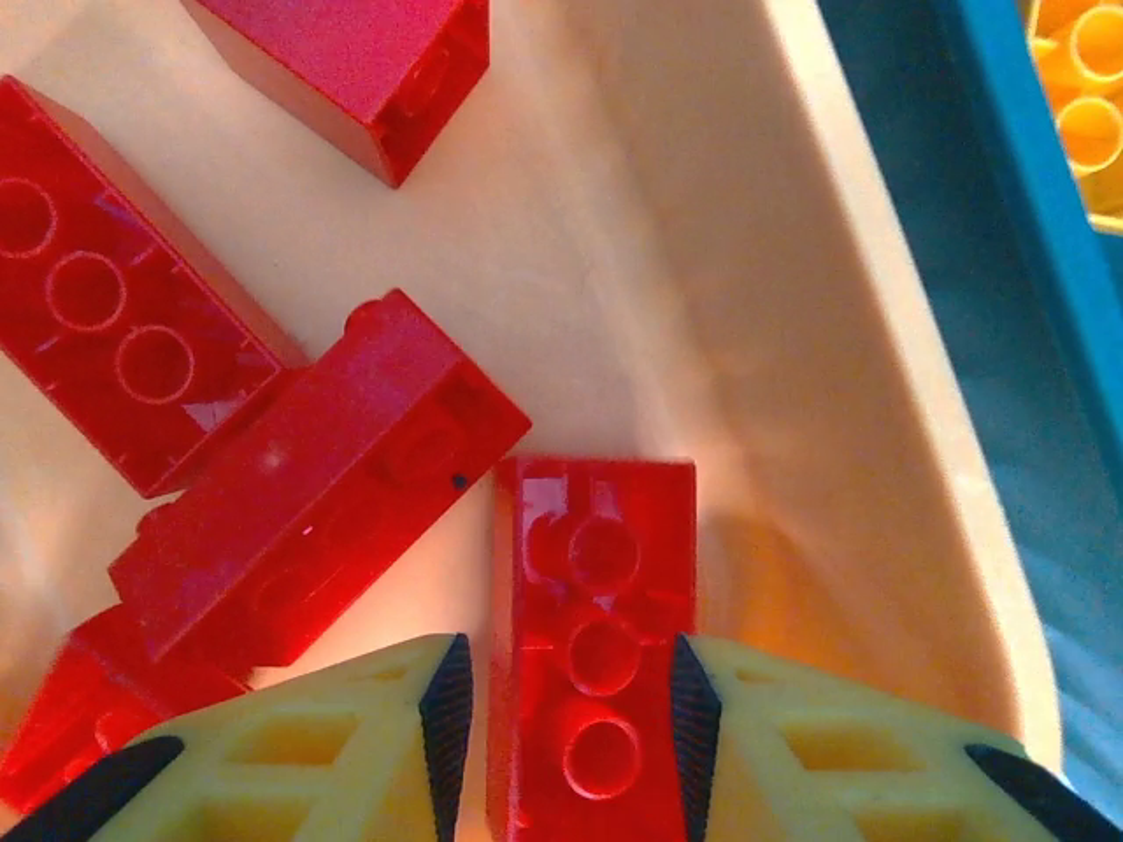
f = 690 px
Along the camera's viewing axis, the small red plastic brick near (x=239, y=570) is 10.0 centimetres out.
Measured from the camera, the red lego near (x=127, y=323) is 11.0 centimetres away.
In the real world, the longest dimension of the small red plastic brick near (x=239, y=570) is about 6.3 centimetres.
